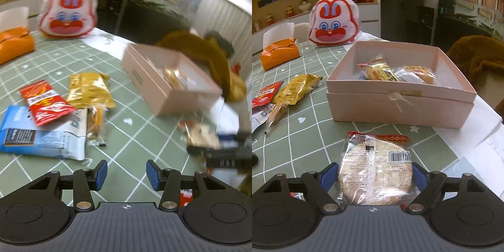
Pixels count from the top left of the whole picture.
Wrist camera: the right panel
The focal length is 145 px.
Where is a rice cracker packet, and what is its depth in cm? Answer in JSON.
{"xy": [376, 170], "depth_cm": 11.9}
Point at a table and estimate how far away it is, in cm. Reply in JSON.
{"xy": [310, 136], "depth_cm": 19.2}
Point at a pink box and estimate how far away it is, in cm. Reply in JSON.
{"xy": [401, 108], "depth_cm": 18.1}
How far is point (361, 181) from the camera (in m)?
0.114
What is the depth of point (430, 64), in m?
0.305
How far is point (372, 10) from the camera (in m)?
1.028
